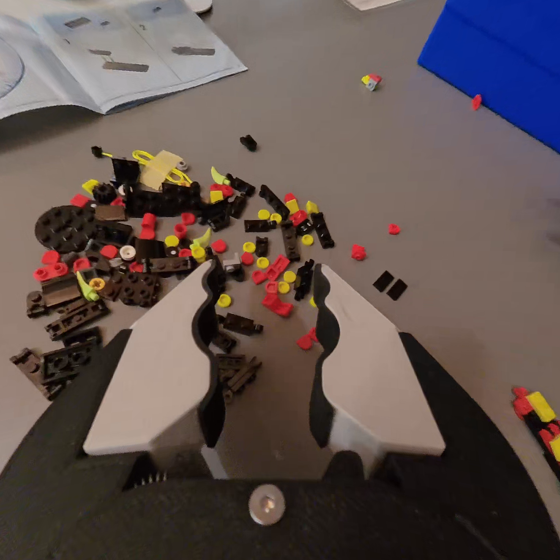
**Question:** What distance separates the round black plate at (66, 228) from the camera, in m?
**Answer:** 0.176 meters

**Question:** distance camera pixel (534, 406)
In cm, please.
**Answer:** 18.7 centimeters

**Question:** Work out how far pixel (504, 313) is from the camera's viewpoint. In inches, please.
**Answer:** 9.0 inches

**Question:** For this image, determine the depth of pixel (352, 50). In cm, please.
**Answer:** 34.2 centimeters

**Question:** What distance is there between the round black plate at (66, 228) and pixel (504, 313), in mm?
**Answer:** 298 millimeters

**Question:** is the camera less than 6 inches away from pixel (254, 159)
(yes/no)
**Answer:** No

